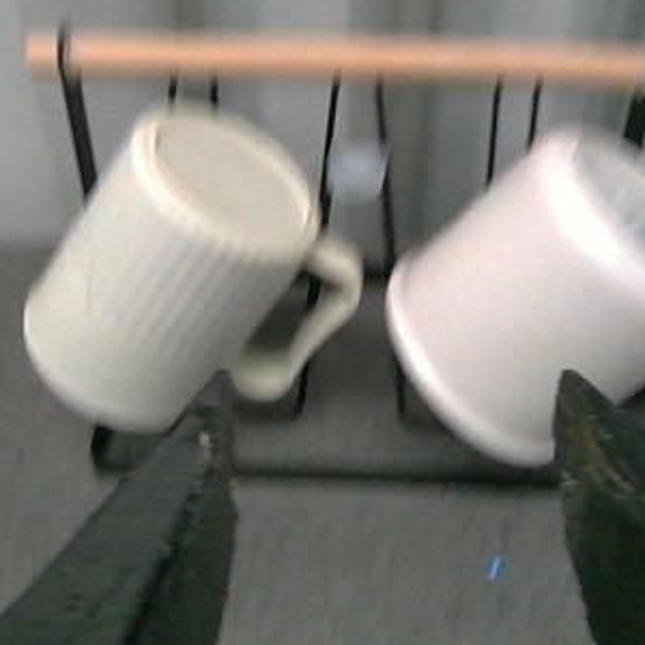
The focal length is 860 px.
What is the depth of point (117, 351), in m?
0.29
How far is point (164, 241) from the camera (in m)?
0.27
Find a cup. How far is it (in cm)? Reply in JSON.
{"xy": [201, 226], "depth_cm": 26.7}
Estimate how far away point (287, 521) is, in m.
0.36
